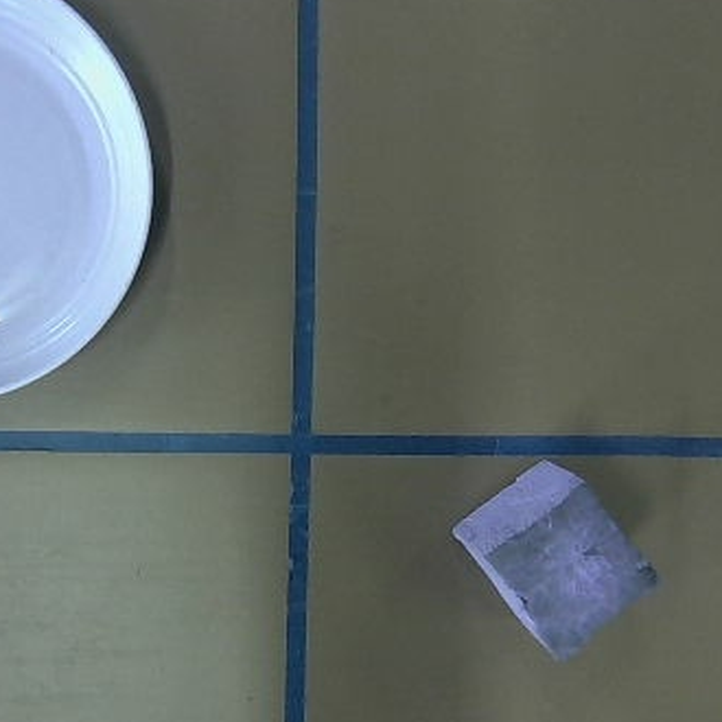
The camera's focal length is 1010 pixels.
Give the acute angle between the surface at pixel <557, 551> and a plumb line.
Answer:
89 deg
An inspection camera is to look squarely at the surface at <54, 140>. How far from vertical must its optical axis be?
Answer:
3 deg
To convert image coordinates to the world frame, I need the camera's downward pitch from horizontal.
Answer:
82 deg
